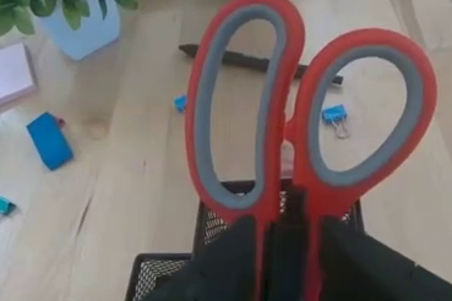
Do you know how wide the blue eraser at (x=55, y=152) is? Answer in a sentence. -> I'd put it at 2.2 centimetres.
How far is the blue eraser at (x=55, y=152) located from the scissors at (x=332, y=189)? Answer in a sentence. -> I'd say 24.7 centimetres.
Please tell me whether the scissors at (x=332, y=189) or the blue eraser at (x=55, y=152) is farther from the camera. Answer in a sentence. -> I think the blue eraser.
